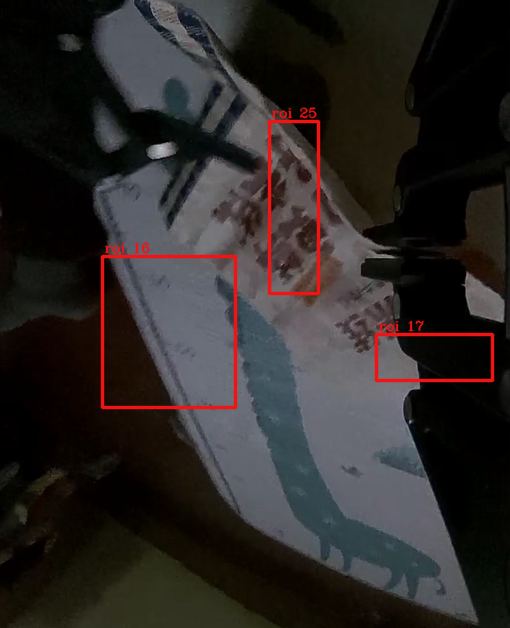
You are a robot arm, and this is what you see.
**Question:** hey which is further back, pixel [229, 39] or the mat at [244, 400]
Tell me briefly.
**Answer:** The mat at [244, 400] is farther.

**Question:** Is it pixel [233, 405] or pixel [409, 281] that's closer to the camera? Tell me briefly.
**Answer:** Pixel [409, 281].

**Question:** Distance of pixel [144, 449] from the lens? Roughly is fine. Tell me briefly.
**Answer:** Close to 1.01 m.

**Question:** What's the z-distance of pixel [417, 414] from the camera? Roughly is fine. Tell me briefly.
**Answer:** 0.10 m.

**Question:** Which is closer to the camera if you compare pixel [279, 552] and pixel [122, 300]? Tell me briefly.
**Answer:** Pixel [122, 300] is nearer the lens.

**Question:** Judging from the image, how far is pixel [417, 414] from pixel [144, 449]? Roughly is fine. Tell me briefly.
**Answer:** approx 0.99 m

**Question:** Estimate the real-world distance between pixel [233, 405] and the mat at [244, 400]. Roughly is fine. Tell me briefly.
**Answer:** Around 0.03 m, point to point.

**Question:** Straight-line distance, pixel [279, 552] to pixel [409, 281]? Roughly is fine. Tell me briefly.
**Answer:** Estimated: 1.00 m.

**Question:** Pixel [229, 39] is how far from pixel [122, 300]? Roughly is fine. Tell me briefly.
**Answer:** The distance is about 0.39 m.

